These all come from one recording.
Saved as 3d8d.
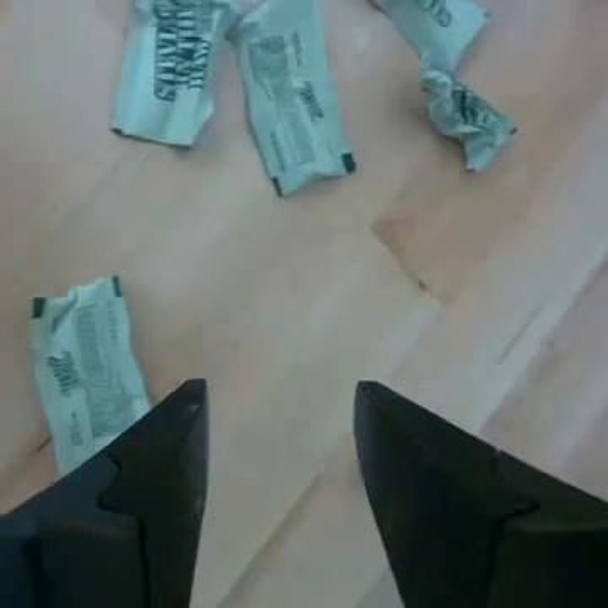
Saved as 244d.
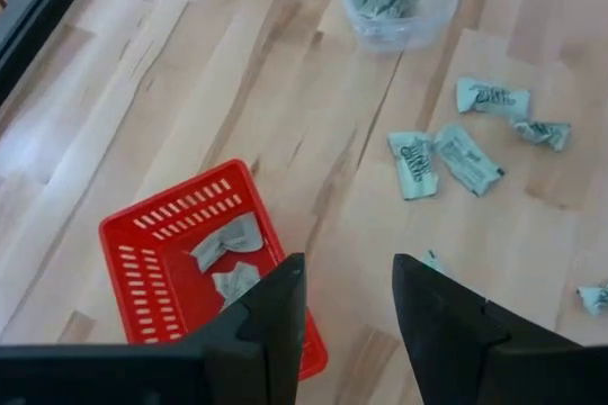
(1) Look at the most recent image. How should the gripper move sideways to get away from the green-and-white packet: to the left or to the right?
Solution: Left
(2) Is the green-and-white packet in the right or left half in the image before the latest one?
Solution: Left
